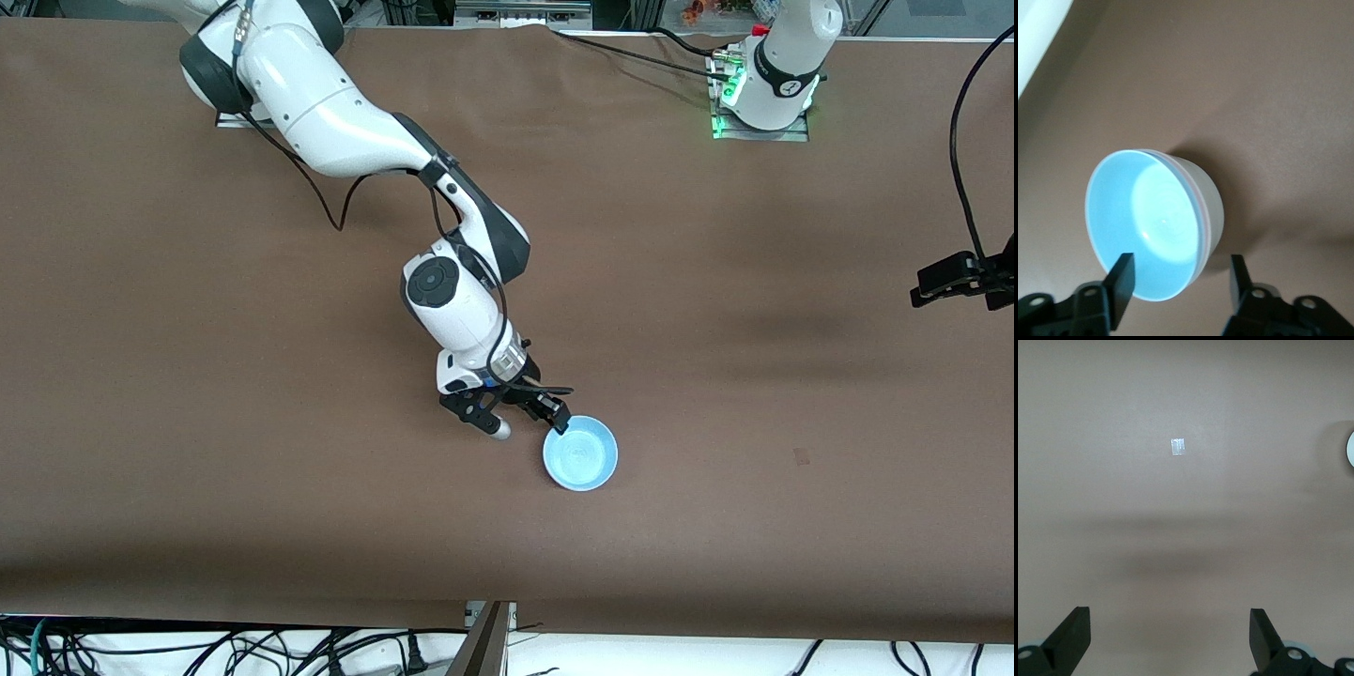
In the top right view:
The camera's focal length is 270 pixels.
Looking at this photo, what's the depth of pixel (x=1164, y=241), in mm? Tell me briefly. Its depth is about 269 mm.
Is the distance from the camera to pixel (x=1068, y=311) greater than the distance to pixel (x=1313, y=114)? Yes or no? No.
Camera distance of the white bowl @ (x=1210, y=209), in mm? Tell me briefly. Estimated at 213 mm.
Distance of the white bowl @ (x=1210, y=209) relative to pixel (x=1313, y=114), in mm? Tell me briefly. It's about 105 mm.
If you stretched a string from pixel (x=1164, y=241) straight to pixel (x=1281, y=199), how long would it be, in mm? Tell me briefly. roughly 122 mm
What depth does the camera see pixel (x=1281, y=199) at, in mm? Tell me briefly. Maybe 214 mm.
